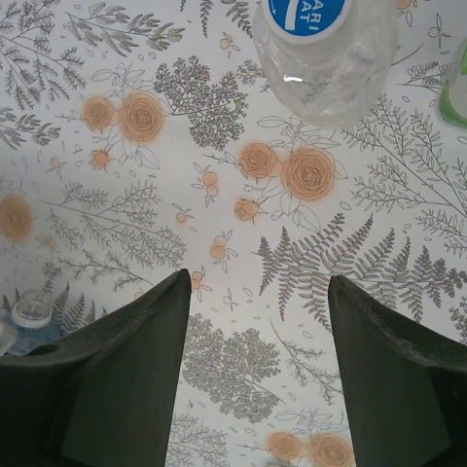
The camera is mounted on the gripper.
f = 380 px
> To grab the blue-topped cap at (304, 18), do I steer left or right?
Right.
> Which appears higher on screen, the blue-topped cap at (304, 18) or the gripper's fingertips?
The blue-topped cap at (304, 18).
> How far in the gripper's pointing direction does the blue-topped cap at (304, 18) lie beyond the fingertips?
Roughly 46 mm.
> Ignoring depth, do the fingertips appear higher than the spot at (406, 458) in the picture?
Yes.
